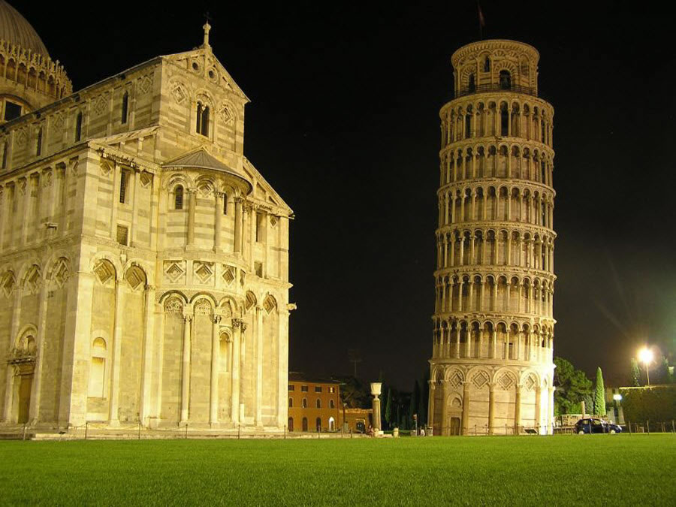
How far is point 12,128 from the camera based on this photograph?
52406mm

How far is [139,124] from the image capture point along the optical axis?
4516 cm

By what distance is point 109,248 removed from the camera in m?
40.1

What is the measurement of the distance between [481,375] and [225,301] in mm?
40180

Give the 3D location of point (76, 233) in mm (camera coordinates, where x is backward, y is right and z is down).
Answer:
(-39375, -12038, -898)

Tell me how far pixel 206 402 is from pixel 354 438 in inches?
300

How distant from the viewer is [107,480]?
13.2m

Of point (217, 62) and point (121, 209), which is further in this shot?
point (217, 62)

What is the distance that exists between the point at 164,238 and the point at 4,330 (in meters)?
9.18

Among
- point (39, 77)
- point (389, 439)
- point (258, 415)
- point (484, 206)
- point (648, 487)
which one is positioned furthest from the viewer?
point (484, 206)

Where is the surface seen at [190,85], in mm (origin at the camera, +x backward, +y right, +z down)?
(-46562, -8027, -9150)

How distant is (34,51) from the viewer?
6044 cm

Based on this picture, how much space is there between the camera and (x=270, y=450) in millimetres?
23656

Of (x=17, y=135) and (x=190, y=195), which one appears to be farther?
(x=17, y=135)

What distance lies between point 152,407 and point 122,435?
4.92 m

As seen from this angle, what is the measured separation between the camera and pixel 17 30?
2352 inches

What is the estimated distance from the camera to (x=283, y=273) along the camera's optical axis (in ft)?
167

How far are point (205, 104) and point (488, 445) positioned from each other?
27.0 metres

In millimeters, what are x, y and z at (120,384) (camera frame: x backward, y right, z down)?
(-40000, -10159, 6106)

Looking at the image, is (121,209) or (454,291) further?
(454,291)

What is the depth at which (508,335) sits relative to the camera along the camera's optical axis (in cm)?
7756

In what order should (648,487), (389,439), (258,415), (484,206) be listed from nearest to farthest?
1. (648,487)
2. (389,439)
3. (258,415)
4. (484,206)

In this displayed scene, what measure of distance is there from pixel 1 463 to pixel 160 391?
24867 mm
